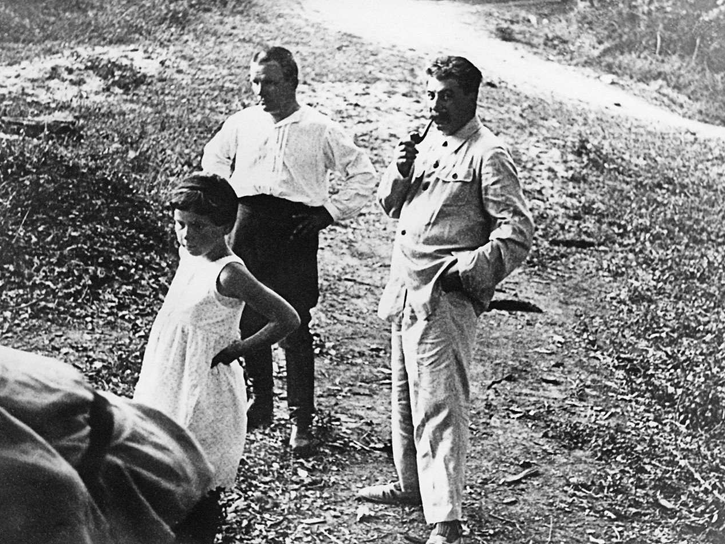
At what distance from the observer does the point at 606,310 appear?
14.6ft

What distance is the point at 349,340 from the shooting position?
434 cm

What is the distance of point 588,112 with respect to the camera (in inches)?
185

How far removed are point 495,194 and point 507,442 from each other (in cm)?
123

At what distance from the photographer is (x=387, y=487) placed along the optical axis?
156 inches

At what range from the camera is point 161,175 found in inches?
174

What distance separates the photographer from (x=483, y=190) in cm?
354

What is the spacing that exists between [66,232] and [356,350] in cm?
136

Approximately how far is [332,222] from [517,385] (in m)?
1.08

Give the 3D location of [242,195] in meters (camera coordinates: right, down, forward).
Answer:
(-0.49, -0.32, 4.05)

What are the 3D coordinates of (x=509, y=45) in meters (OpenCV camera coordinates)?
(0.69, -1.06, 4.60)

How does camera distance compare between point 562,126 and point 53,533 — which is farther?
point 562,126

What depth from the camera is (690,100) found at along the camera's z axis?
4686 millimetres

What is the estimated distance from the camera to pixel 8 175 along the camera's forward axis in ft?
14.2

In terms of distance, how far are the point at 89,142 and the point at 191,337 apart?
135cm

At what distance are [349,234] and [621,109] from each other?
4.75ft

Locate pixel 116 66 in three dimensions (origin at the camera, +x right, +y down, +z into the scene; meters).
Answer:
(-1.12, -0.93, 4.48)

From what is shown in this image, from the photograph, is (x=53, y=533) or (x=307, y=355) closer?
(x=53, y=533)

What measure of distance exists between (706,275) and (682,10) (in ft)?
4.00

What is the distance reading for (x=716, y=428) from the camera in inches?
170

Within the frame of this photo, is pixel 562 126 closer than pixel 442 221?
No
